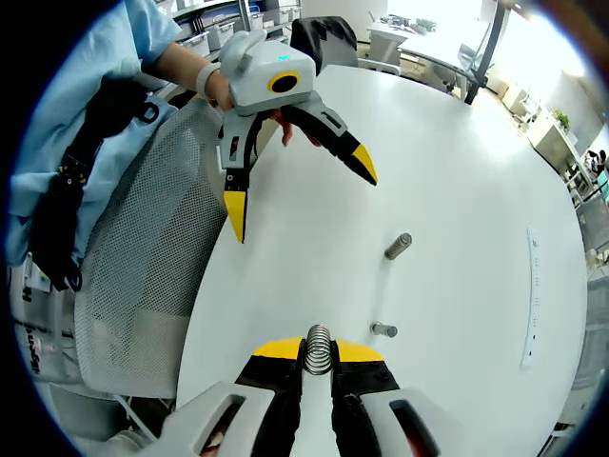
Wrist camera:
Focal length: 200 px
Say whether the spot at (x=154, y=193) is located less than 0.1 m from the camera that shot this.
No
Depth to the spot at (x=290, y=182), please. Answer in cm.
29.4 cm
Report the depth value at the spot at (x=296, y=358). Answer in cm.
8.1 cm
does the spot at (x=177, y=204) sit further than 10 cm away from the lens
Yes
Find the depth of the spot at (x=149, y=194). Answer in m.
0.204 m
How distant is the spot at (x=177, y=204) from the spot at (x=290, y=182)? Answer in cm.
17.8 cm
